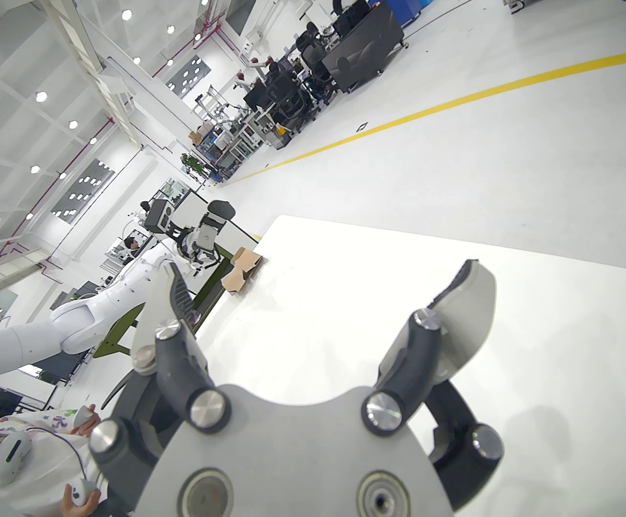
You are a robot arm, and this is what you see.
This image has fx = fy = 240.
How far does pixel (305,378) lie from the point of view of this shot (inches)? 15.0 in.
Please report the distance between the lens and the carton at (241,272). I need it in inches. 28.6 in.
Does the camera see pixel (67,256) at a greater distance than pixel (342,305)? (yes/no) Yes.
